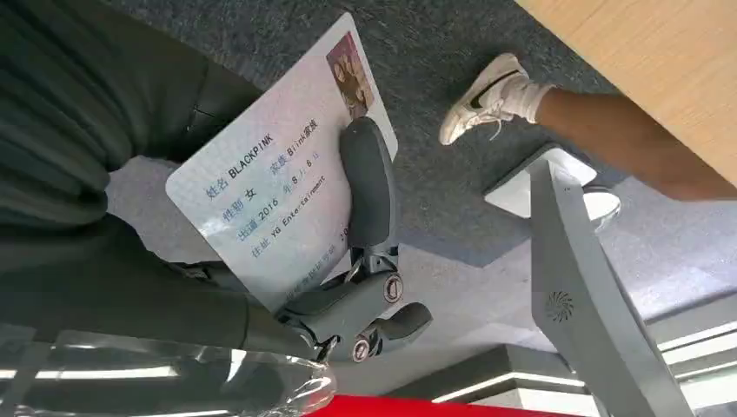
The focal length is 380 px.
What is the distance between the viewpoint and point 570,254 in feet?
3.541

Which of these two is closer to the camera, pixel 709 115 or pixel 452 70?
pixel 709 115

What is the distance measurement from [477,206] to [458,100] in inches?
20.93

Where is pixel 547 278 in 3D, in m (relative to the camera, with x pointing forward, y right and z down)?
(1.133, 0.542, 0.204)

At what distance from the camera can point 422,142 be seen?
3.776 feet

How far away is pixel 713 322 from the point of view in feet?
8.140

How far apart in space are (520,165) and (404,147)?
0.411 metres

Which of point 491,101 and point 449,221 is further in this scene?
point 449,221

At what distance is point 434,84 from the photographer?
996 millimetres

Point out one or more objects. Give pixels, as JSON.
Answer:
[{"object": "card", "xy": [279, 182]}]

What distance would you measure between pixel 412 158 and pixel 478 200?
354mm

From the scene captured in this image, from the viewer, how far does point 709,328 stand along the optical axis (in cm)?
247.9

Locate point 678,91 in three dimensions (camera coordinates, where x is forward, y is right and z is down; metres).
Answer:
(0.232, 0.193, -0.075)

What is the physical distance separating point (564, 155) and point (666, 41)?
3.712 feet

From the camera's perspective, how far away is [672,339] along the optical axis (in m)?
2.577

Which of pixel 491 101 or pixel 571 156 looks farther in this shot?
pixel 571 156

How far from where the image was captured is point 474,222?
1.507 meters

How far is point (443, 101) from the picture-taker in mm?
1041
